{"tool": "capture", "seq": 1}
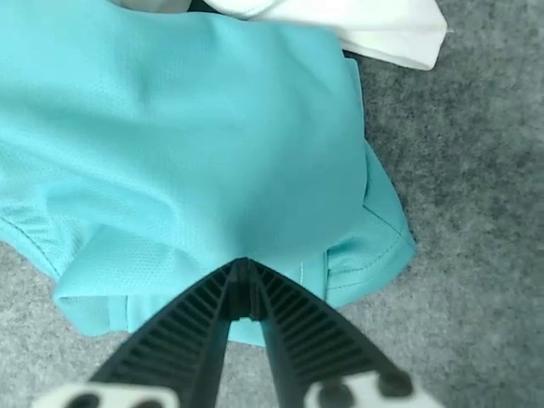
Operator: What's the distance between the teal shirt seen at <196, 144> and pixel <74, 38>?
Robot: 4.7 cm
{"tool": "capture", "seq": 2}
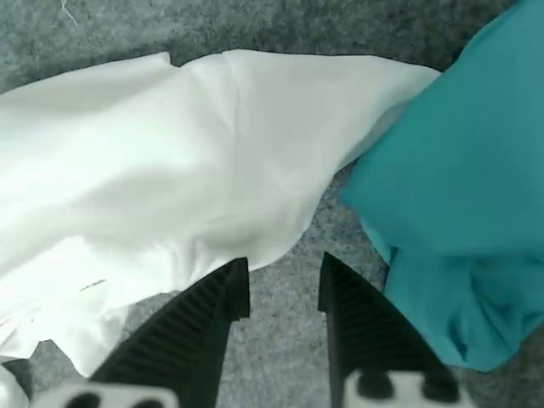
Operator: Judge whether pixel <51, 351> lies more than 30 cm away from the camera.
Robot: No
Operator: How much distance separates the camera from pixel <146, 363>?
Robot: 8.5 cm
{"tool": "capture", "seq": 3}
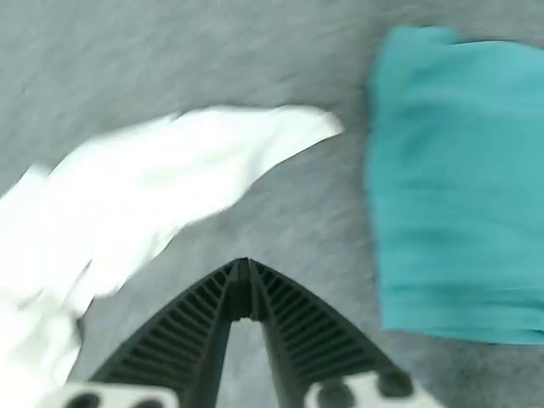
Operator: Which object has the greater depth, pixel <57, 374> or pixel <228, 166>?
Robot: Pixel <57, 374>
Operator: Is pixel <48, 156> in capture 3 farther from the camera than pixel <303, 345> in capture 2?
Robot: Yes
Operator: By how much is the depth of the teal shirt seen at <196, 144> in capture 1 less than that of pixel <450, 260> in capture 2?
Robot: 4.9 cm
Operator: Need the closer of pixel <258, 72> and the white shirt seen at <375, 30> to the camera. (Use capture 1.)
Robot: Pixel <258, 72>
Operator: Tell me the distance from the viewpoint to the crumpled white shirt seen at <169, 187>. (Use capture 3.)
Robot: 24.0 cm
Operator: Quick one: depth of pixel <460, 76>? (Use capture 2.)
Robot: 14.4 cm
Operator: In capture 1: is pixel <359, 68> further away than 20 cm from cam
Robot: No
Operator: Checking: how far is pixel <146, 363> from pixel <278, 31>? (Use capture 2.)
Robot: 13.0 cm
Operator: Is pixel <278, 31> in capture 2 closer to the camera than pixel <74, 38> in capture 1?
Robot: No
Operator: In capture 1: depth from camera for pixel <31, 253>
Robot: 17.5 cm
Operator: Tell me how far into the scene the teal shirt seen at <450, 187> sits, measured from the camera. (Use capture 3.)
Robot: 26.7 cm
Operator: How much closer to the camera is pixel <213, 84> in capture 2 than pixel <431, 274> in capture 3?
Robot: 12.0 cm
